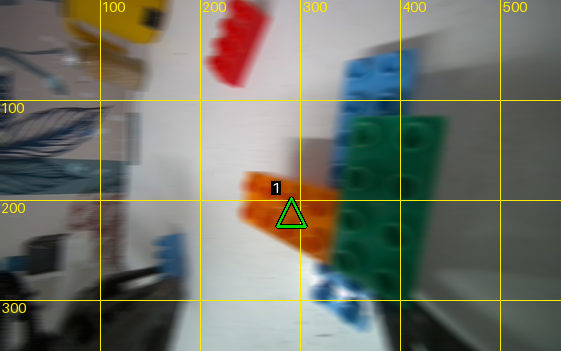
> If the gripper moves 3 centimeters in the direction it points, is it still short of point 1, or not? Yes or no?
no
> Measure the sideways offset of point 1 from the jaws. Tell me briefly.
It's 0.6 centimeters to the right.
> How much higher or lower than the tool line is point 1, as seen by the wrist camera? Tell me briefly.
It's 2.6 centimeters up.
